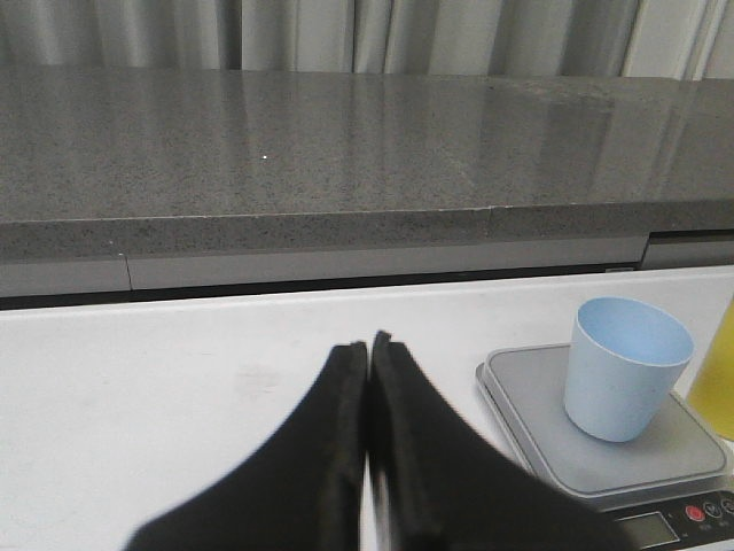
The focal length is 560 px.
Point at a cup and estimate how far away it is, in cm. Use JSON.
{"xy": [615, 366], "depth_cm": 35.6}
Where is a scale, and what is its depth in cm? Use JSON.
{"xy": [661, 482], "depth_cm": 37.4}
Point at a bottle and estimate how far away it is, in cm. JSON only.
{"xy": [712, 390], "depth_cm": 46.7}
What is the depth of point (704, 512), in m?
0.37
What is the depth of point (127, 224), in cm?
52.8
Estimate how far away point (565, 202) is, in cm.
62.1
